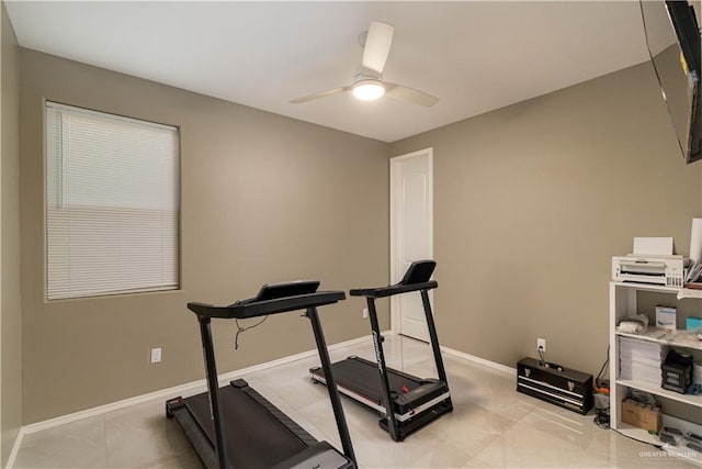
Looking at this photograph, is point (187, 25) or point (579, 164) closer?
point (187, 25)

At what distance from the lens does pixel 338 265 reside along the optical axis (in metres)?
4.05

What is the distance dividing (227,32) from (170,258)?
192cm

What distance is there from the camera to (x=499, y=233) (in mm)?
3420

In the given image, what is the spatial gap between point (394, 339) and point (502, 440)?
2217mm

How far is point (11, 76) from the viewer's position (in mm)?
2082

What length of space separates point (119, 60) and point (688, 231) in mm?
4285

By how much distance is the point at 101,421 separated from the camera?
8.14 feet

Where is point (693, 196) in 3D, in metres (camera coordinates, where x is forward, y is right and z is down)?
(2.28, 2.36, -0.26)

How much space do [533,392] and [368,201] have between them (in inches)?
107

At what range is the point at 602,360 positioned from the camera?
271 cm

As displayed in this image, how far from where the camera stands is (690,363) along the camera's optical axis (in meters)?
2.20

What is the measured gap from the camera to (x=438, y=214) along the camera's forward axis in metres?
4.02

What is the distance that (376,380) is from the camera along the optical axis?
9.48ft

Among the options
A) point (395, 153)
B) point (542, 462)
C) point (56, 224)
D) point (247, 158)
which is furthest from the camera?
point (395, 153)

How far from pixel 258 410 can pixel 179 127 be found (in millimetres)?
2469

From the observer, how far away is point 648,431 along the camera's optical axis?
7.50 feet

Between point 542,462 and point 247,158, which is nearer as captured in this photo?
point 542,462

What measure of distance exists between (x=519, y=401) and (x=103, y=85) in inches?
166

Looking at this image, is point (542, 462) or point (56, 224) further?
point (56, 224)

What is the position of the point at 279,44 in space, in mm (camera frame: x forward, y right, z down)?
(2268, -492, -1299)

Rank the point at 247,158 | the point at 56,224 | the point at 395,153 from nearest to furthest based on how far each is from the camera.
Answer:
the point at 56,224 < the point at 247,158 < the point at 395,153

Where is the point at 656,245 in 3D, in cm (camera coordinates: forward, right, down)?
(240, 221, 8)
